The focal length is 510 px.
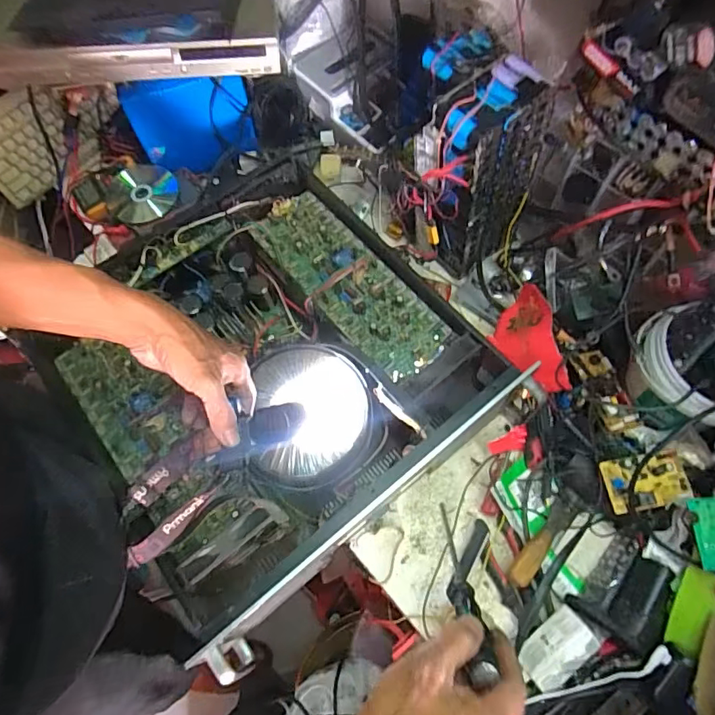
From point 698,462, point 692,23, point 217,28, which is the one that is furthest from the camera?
point 217,28

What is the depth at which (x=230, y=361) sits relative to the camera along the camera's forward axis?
20.08 inches

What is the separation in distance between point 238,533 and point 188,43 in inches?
24.08

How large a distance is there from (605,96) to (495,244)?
8.91 inches

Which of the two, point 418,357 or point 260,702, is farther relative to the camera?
point 260,702

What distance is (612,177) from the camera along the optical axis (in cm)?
62.2

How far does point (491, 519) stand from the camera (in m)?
0.625

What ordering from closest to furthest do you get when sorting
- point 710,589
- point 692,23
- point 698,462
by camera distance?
point 692,23, point 710,589, point 698,462

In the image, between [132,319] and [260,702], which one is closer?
[132,319]

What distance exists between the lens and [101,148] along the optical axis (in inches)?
35.15

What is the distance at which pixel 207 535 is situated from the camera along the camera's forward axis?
559 millimetres

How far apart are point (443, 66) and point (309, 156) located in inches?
13.65

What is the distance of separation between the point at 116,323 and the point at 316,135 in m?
0.573

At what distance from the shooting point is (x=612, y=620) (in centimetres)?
54.5

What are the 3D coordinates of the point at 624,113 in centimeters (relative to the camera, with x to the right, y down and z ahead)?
(29.9, -27.3, 57.3)

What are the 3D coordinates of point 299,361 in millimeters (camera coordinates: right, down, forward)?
(-72, 4, 634)

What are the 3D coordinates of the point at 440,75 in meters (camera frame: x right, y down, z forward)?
(0.092, -0.311, 0.564)

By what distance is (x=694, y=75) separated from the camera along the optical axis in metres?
0.486

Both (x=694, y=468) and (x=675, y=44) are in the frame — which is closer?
(x=675, y=44)

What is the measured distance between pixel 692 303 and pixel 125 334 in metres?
0.606

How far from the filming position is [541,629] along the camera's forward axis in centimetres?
55.4

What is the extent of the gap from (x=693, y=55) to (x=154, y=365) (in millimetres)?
572

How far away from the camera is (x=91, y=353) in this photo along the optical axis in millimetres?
653
